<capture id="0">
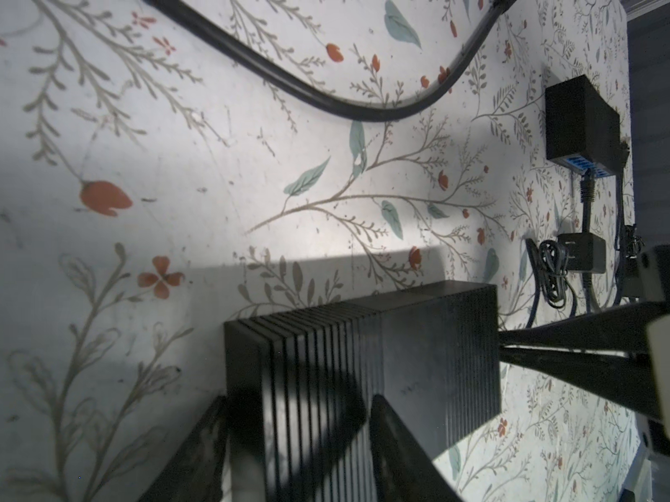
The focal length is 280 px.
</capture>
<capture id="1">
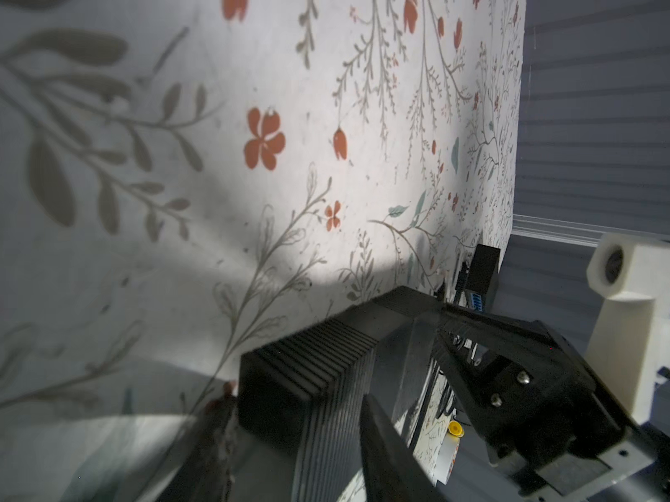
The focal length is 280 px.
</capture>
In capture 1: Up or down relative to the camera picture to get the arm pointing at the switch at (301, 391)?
Up
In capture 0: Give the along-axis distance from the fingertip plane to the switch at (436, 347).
1.1 inches
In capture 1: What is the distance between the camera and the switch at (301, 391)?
3.4 inches
